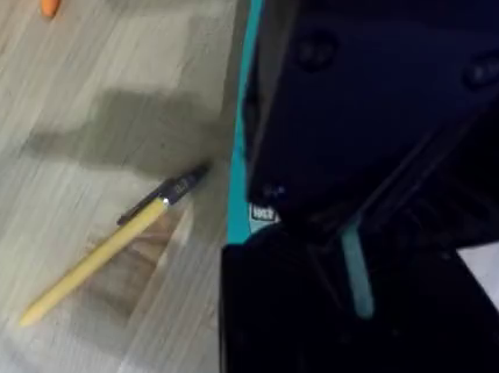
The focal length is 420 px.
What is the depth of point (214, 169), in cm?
26.8
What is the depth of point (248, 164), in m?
0.121
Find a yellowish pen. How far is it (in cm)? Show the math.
Pixel: (150, 209)
Edges: (20, 320), (202, 165)
Size in pixels = sqrt((202 - 20)**2 + (320 - 165)**2) = 239 px
True size ~ 14.5 cm
Depth = focal length * true size / size in pixels = 420 * 14.5 / 239 = 25.5 cm
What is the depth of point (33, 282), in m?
0.260
